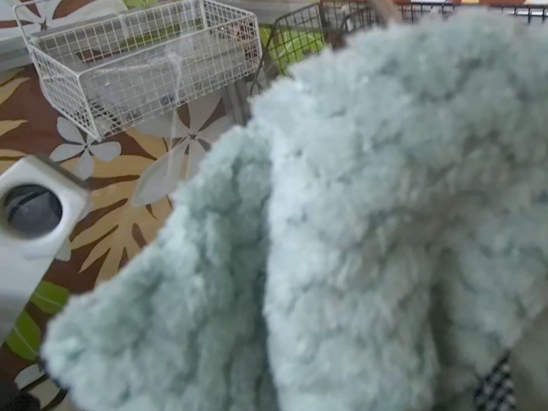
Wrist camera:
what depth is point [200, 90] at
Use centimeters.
63
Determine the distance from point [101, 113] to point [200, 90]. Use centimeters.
13
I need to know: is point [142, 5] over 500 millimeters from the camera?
Yes.
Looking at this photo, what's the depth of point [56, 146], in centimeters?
70
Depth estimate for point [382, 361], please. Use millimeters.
66
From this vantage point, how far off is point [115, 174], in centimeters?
77
